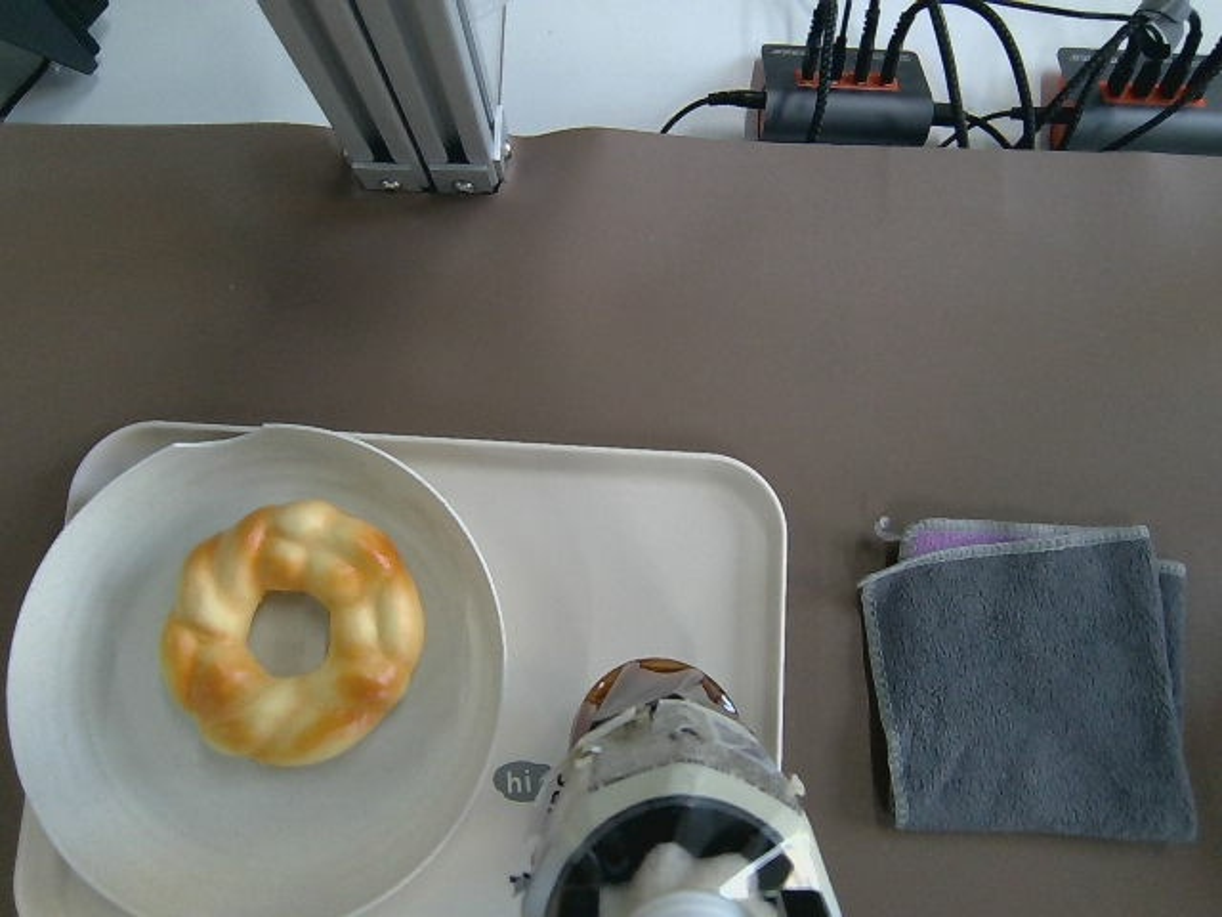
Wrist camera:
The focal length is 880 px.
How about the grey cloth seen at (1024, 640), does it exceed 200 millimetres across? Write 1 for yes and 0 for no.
0
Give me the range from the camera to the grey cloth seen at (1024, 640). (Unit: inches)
15
